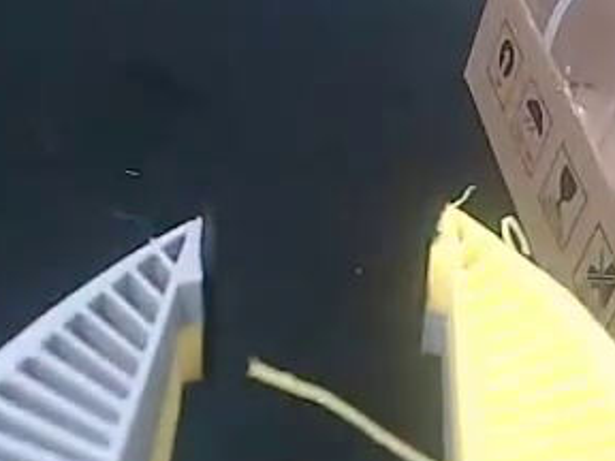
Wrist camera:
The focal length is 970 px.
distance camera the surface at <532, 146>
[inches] The camera is 12.4 inches from the surface at <532, 146>.
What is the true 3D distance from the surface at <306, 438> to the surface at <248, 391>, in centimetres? Best guess: 2.0 centimetres.
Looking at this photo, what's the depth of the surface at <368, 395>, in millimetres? I'd estimate 267 millimetres.
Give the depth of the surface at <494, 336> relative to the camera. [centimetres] That's 11.2 centimetres.
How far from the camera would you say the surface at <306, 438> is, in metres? 0.255 metres.
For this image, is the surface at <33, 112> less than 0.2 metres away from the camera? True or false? False.
